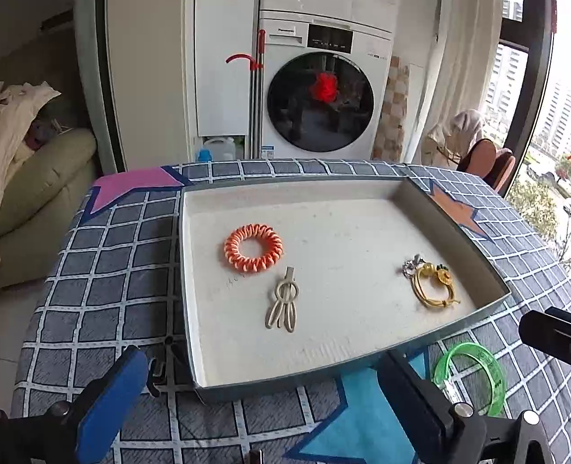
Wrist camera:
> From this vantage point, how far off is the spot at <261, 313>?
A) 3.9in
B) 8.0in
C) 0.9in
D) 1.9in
B)
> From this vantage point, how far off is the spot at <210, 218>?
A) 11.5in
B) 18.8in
A)
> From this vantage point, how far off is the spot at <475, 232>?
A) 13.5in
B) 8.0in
A)
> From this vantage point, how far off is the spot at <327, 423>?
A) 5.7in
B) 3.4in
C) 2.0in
A)
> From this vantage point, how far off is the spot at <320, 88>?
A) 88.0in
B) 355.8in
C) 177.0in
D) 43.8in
D)
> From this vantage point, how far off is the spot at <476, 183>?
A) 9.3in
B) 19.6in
B)
